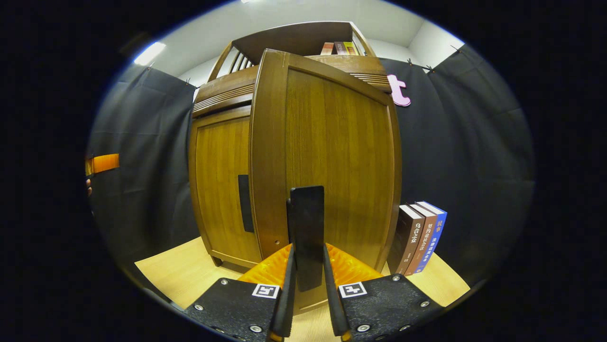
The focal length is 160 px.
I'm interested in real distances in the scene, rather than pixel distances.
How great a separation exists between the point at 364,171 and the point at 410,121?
814mm

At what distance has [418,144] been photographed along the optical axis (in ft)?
2.343

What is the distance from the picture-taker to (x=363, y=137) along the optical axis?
24.1 cm

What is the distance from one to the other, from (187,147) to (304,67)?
110.4 cm

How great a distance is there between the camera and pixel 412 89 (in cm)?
69.8

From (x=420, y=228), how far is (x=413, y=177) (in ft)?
1.796

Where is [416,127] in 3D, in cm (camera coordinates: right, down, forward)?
(68.5, -33.1, 71.2)

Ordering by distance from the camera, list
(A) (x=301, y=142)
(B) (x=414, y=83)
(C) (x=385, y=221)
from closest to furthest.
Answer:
(A) (x=301, y=142), (C) (x=385, y=221), (B) (x=414, y=83)

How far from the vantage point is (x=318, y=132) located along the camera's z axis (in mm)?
194

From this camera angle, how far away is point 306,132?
184 millimetres

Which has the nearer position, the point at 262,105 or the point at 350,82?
the point at 262,105

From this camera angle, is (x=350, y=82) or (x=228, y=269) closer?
(x=350, y=82)

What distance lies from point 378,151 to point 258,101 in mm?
231

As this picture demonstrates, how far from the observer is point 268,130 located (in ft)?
0.507

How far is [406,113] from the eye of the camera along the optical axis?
2.380 feet

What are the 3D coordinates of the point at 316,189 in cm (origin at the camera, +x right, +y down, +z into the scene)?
(1.0, 1.6, 13.7)

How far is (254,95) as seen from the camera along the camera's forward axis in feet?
0.463

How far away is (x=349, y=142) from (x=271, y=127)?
0.125 m

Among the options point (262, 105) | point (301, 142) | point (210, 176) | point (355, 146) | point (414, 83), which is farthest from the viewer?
point (414, 83)

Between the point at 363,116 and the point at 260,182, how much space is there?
217 mm

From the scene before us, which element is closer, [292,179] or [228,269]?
[292,179]

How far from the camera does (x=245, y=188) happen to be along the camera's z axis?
1.070 ft

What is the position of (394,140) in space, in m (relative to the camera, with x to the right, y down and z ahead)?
(0.191, -0.082, 0.279)
